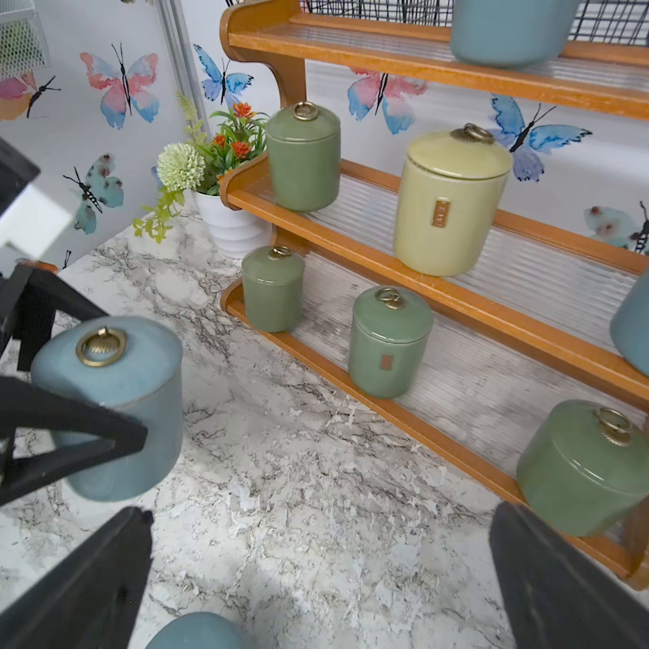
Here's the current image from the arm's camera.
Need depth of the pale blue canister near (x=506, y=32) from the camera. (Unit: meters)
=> 0.224 meters.
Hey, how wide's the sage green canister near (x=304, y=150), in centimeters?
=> 7.2 centimeters.
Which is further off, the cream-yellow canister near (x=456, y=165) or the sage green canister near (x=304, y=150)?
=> The sage green canister.
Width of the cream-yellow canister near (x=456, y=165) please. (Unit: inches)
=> 2.9 inches.
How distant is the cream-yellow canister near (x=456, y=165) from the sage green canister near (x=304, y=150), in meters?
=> 0.145 meters.
